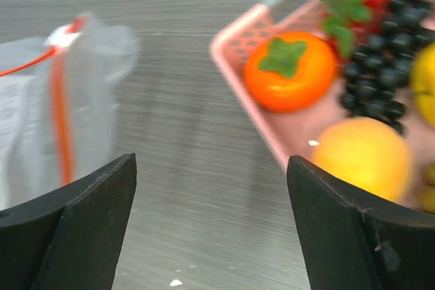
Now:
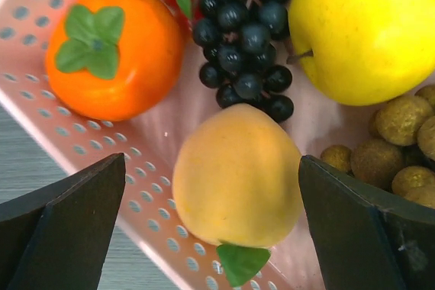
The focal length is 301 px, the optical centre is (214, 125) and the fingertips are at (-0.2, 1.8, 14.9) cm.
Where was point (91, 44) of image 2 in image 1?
[280, 60]
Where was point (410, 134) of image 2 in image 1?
out of view
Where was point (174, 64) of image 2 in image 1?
[326, 85]
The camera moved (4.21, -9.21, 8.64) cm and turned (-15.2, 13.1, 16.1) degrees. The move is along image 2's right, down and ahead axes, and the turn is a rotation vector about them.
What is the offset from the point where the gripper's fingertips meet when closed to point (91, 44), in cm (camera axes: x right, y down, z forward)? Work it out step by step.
Match in image 1: (280, 60)
Lens distortion: small
Without the rotation = (280, 60) rotated by (15.2, -13.1, -16.1) degrees = (180, -36)
Parallax in x = 180 − 91 = 89 px
Pixels from centre = 180 − 214 = -34 px
Depth = (focal length × move right − pixels from centre × move ahead) ÷ parallax = (301 × 4.21 − (-34) × 8.64) ÷ 89 = (1267.21 − (-293.76)) ÷ 89 = 1560.97 ÷ 89 = 17.5 cm
Right of the camera = (x − centre x) × depth ÷ focal length = (91 − 214) × 17.5 ÷ 301 = -7.2 cm
Down from the camera = (y − centre y) × depth ÷ focal length = (44 − 125) × 17.5 ÷ 301 = -4.7 cm
Offset = (right, down, depth) − fingertips = (-7.2, -4.7, 17.5) − (-0.2, 1.8, 14.9) = (-7.0, -6.5, 2.6) cm
Between the fingers? no
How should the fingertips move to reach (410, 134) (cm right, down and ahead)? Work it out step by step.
Match in image 1: out of view, so can't triangulate
Depth ≈ 14.9 cm
Right of the camera = (x − centre x) × depth ÷ focal length = (410 − 214) × 14.9 ÷ 301 = 9.7 cm
Down from the camera = (y − centre y) × depth ÷ focal length = (134 − 125) × 14.9 ÷ 301 = 0.4 cm
Offset = (right, down, depth) − fingertips = (9.7, 0.4, 14.9) − (-0.2, 1.8, 14.9) = (9.9, -1.4, 0.0) cm
Between the fingers? no
